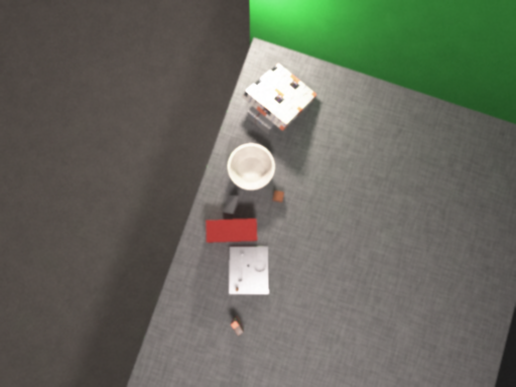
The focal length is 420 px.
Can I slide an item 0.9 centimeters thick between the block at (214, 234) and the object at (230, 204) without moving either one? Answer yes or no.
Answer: Yes
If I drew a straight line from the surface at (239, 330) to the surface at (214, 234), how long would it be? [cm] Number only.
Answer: 23.0
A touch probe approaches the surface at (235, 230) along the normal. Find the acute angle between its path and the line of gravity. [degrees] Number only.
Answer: 0
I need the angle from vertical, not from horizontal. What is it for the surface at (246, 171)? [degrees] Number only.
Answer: 90
